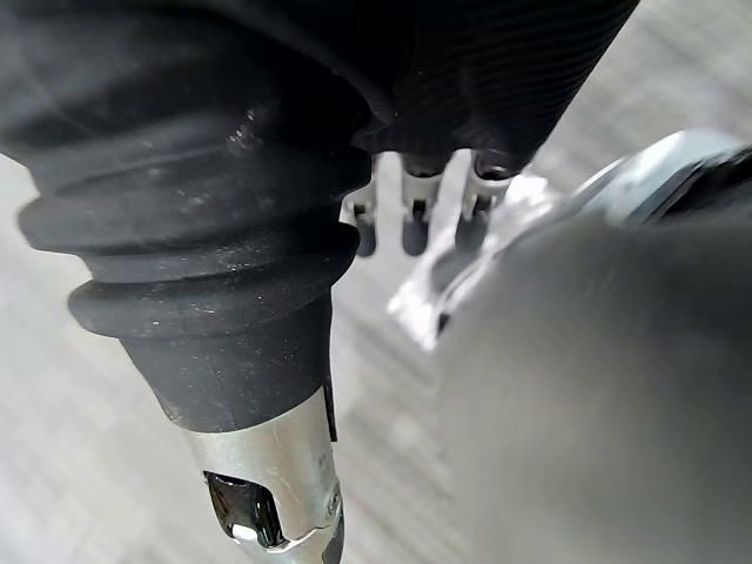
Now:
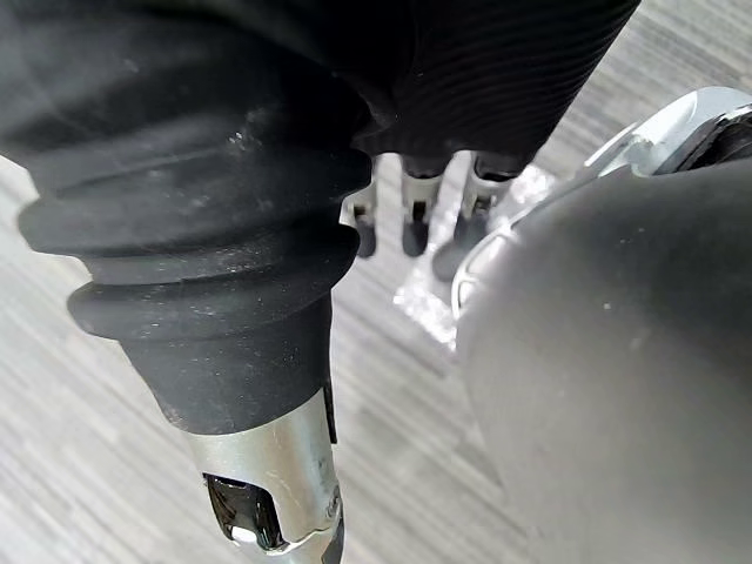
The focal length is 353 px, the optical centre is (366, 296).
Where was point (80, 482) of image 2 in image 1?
[73, 468]
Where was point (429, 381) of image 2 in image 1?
[415, 391]
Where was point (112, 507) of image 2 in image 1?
[103, 494]
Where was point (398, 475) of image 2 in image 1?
[381, 479]
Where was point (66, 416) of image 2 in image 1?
[61, 404]
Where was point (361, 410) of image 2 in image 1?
[348, 415]
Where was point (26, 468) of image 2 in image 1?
[20, 452]
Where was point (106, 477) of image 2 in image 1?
[98, 465]
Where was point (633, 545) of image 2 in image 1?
out of view
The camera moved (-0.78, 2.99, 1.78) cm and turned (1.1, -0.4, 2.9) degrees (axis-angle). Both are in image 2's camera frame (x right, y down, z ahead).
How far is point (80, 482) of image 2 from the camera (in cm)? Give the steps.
Same point in image 1: (73, 468)
Lens distortion: small
Corrected for the turn = (73, 468) rotated by (-1.1, 0.4, -2.9) degrees = (84, 490)
Parallax in y = 490 - 482 = 8 px, too small to triangulate
Depth by eye: about 78.9 cm
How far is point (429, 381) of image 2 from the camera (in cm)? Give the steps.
Same point in image 1: (415, 391)
Lens distortion: small
Corrected for the turn = (415, 391) rotated by (-1.1, 0.4, -2.9) degrees = (423, 396)
Parallax in y = 396 - 381 = 15 px
Pixels from centre = 396 - 296 = 100 px
Depth = (focal length * move down - pixels from centre * move ahead) / parallax = (353 * 2.99 - 100 * 1.78) / 15 = (1055.47 - 178) / 15 = 877.47 / 15 = 58.5 cm
